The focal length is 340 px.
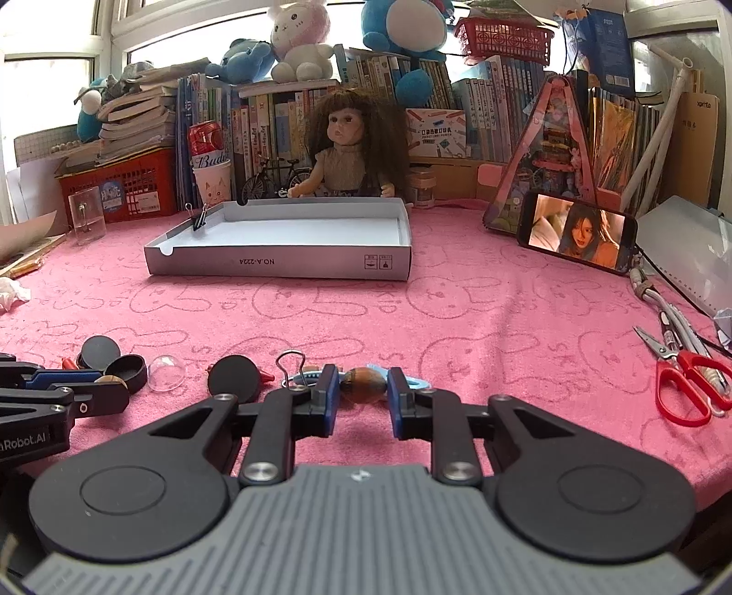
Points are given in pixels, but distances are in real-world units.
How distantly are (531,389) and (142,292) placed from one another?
0.367 metres

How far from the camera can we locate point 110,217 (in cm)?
64.0

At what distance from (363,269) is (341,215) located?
0.224 meters

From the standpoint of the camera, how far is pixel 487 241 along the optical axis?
1.446ft

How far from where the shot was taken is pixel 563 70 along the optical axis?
55.0 centimetres

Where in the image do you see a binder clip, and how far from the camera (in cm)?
[199,219], 44.7 cm

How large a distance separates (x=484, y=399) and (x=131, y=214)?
79.0cm

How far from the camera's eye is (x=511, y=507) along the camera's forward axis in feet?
0.144

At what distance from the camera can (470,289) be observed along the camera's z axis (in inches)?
12.35

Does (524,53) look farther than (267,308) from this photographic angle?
Yes

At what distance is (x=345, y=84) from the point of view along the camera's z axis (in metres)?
0.586

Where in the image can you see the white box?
(292, 238)

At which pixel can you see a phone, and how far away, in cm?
[578, 232], 37.5 cm

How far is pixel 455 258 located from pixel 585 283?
0.519 feet

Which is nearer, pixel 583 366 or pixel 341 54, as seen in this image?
pixel 583 366

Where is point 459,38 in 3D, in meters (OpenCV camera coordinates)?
(0.218, -0.569, 0.589)

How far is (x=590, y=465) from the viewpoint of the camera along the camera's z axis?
5.0cm

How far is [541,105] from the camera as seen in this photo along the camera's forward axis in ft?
1.177

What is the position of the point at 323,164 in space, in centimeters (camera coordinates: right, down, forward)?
(-6.9, -22.2, 56.6)

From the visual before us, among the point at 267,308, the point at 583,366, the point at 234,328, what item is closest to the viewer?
the point at 583,366
